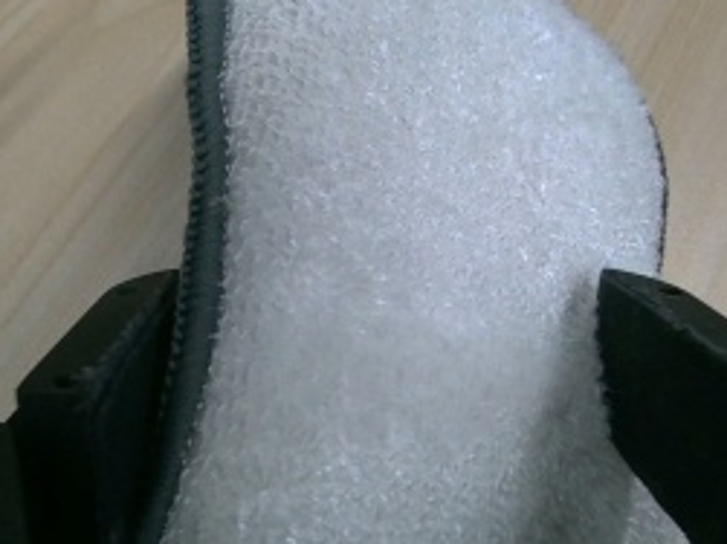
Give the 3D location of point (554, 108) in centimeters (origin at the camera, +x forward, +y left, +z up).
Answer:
(11.0, -3.3, 2.8)

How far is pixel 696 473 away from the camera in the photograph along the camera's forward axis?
74 mm

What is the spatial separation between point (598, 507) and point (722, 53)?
119 millimetres

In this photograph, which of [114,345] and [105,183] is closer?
[114,345]

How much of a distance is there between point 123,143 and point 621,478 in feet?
0.366

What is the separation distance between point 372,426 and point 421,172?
0.127 feet

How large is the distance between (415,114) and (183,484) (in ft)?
0.208

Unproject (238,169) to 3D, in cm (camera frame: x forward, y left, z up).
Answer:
(8.9, 1.8, 1.5)

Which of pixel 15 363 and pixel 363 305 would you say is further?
pixel 15 363

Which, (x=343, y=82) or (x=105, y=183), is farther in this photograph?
(x=105, y=183)

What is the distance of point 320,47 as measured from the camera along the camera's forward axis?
0.097 meters

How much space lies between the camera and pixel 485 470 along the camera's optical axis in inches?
3.30

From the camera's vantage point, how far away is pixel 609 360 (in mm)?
93

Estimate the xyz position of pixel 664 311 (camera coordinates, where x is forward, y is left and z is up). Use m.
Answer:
(0.083, -0.039, -0.005)

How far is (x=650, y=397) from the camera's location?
0.083 m

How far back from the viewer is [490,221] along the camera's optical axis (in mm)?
96

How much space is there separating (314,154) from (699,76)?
10.7 cm

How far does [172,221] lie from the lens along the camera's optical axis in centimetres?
12.5

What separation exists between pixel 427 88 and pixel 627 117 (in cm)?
4.2

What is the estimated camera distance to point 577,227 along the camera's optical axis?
10.2 centimetres

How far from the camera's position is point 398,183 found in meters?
0.094

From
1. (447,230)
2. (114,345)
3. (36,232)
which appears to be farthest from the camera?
(36,232)

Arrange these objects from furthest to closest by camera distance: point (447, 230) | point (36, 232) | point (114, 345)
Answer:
point (36, 232)
point (447, 230)
point (114, 345)
